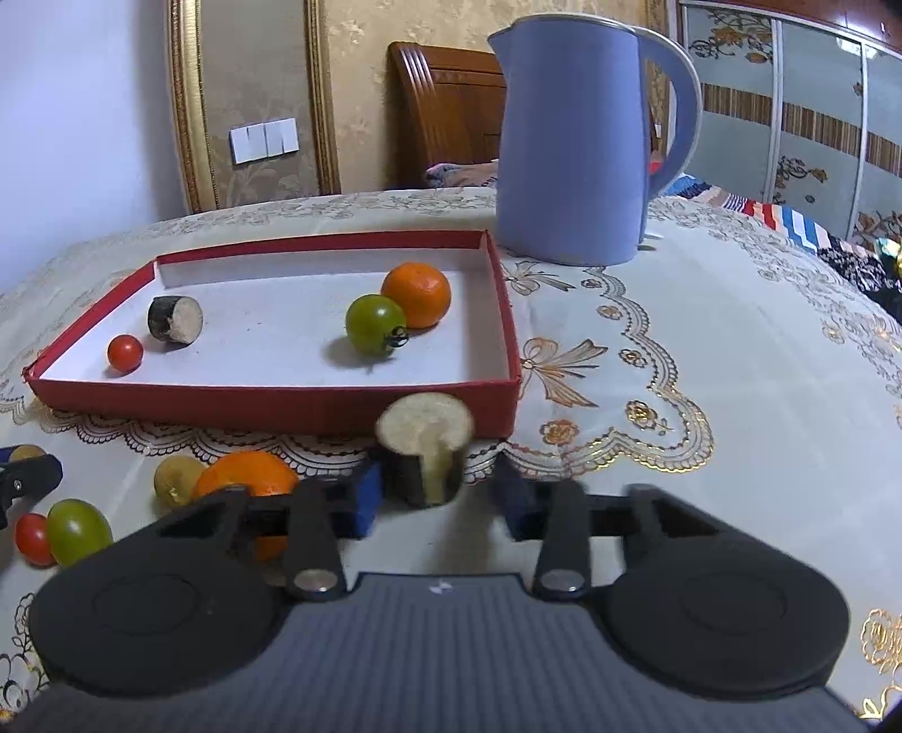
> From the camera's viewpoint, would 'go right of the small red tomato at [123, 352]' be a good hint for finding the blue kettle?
yes
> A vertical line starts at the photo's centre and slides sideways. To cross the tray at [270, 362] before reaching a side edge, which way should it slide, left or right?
left
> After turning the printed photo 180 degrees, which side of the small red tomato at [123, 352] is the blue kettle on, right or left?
left
